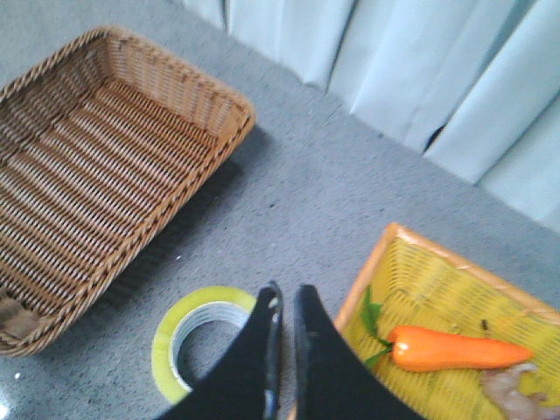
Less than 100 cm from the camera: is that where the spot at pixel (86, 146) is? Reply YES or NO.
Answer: YES
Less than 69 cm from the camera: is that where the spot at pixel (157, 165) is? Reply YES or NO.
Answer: YES
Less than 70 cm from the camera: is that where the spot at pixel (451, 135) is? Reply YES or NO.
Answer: YES
